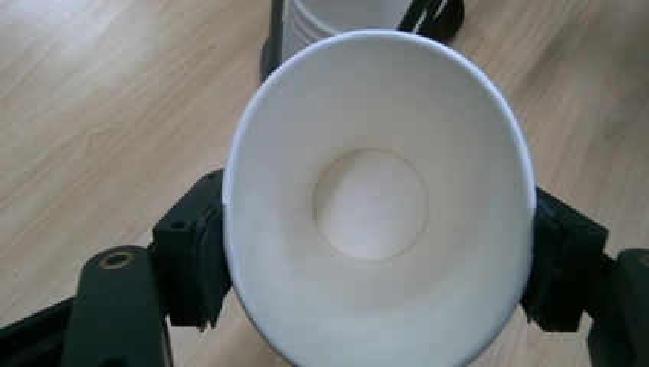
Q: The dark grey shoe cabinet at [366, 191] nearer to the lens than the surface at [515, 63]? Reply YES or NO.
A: not visible
Q: From where this photo was taken, how far away is the smooth white paper cup at [374, 207]? Roughly is fine.
A: 14 cm
